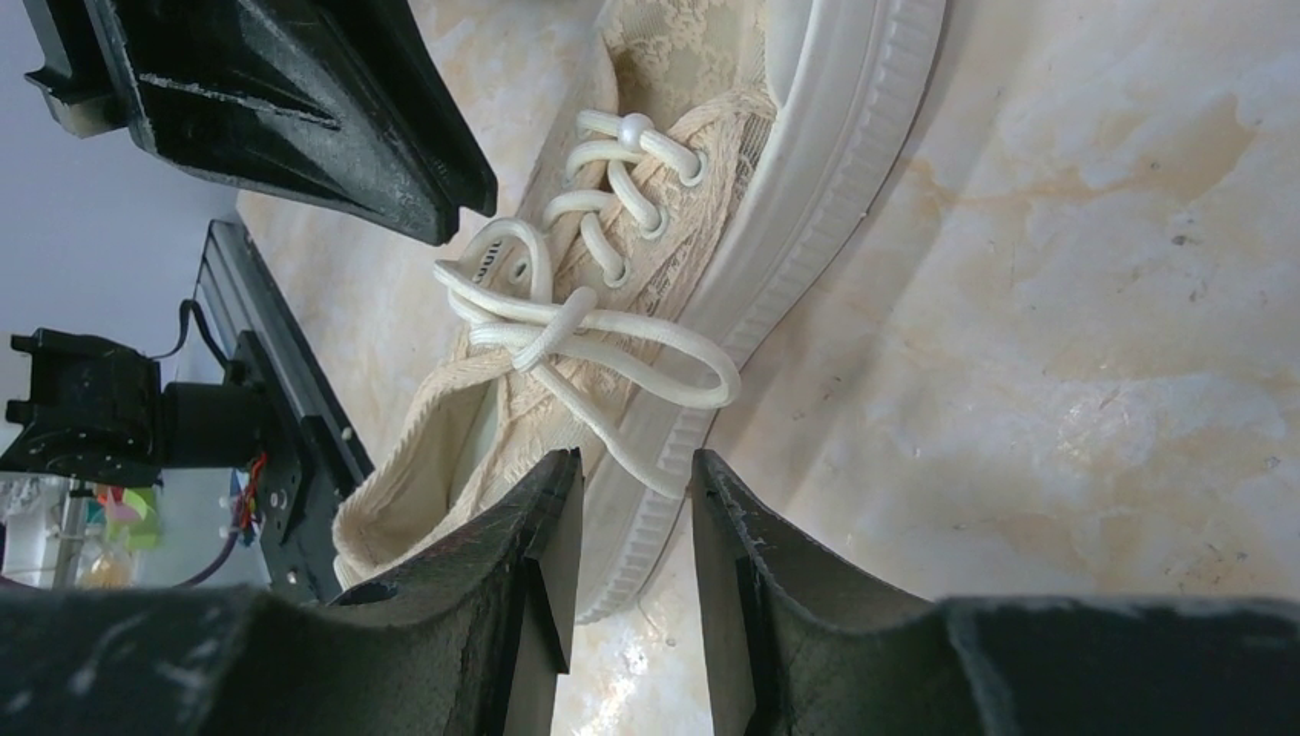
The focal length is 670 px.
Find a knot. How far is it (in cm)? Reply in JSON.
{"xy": [580, 302], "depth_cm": 15.7}
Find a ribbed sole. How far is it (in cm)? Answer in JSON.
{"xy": [891, 83], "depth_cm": 15.6}
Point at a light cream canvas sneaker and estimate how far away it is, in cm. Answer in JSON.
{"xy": [719, 152], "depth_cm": 15.5}
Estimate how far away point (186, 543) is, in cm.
65.6
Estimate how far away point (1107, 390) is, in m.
0.139
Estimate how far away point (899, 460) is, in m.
0.169
